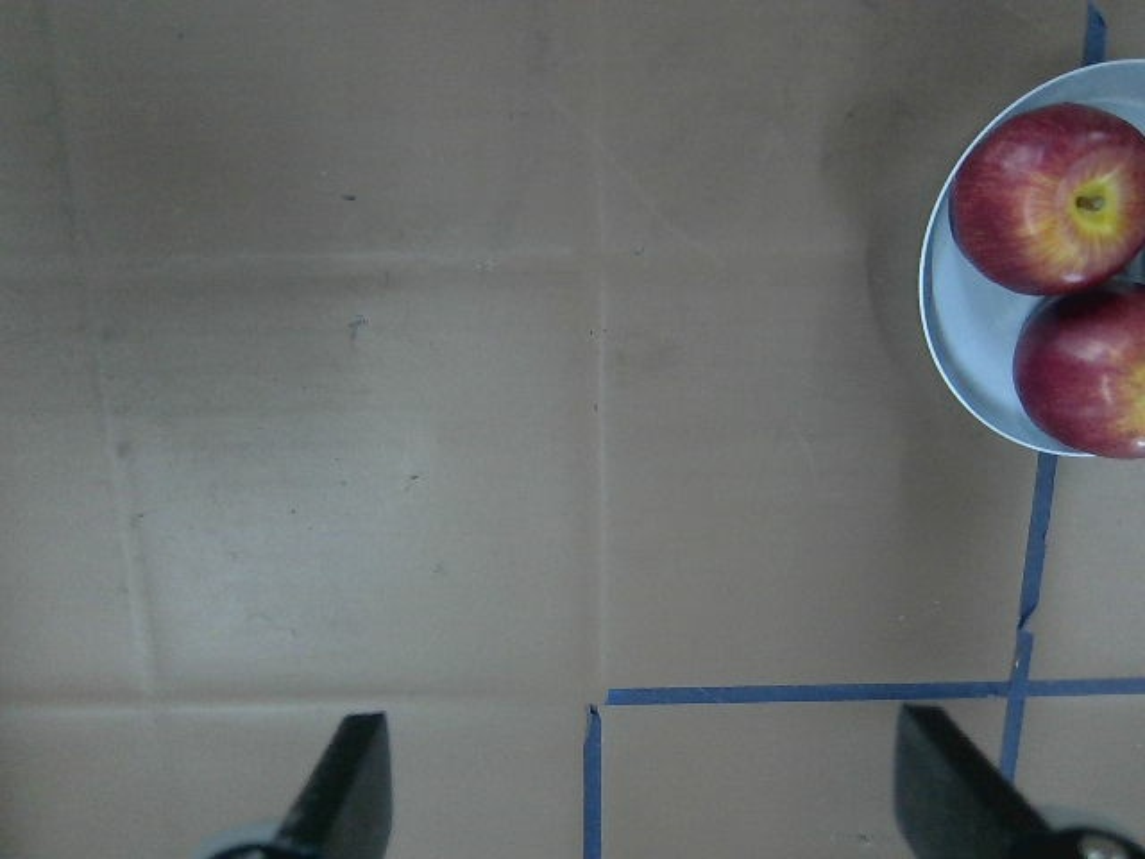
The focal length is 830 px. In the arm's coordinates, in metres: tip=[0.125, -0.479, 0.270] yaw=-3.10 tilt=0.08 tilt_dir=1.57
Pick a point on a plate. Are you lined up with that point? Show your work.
Plate: pixel (972, 317)
Where the gripper would land: (603, 451)
Error right in the image ~ 0.182 m
Error up in the image ~ 0.066 m
Image right, in the arm's axes = (cos(yaw), sin(yaw)) = (cos(-3.10), sin(-3.10)) = (-0.999, -0.042)
Image up, in the arm's axes = (-sin(yaw), cos(yaw)) = (0.042, -0.999)
Move = error right * image right + error up * image up = 0.182 * (-0.999, -0.042) + 0.066 * (0.042, -0.999) = (-0.179, -0.074) m
Goal = tip + move = (0.125, -0.479) + (-0.179, -0.074) = (-0.054, -0.553) m
Distance to move = sqrt((-0.179)**2 + (-0.074)**2) = 0.194 m
Lined up (within 0.02 m)? 0.194 >= 0.02, so no
